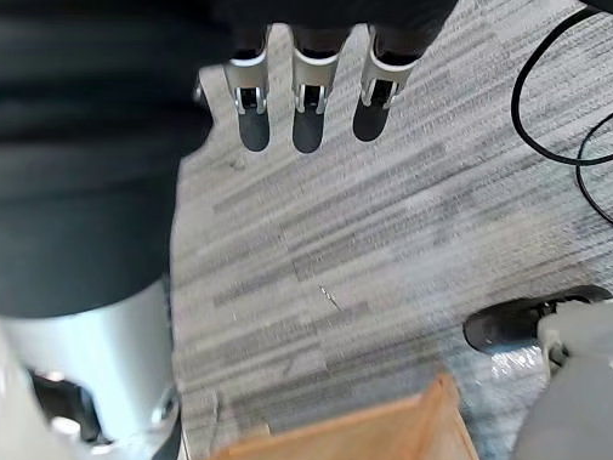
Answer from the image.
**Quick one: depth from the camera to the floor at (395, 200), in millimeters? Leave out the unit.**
625

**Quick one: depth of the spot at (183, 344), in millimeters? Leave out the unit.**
781

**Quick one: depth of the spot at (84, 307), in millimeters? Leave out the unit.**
69

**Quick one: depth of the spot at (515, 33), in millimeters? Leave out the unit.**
577

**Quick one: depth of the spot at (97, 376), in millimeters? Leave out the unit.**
79

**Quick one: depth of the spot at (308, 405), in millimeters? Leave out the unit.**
660

